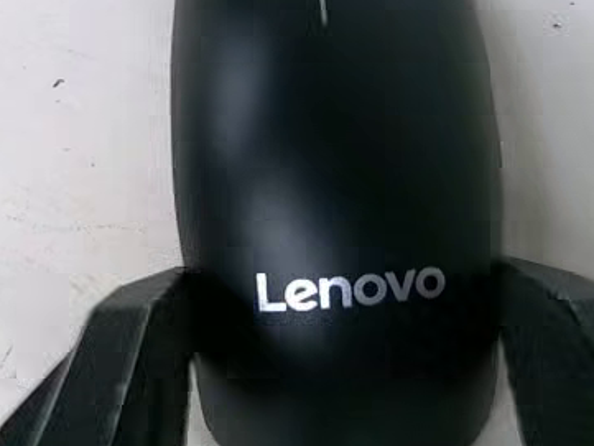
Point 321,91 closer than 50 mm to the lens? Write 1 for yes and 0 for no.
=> 0
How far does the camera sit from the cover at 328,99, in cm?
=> 9.4 cm
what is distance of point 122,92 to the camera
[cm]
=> 13.1 cm
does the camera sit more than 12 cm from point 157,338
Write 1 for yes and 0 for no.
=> 0
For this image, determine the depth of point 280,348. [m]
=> 0.088 m
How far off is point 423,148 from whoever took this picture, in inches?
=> 3.7 in
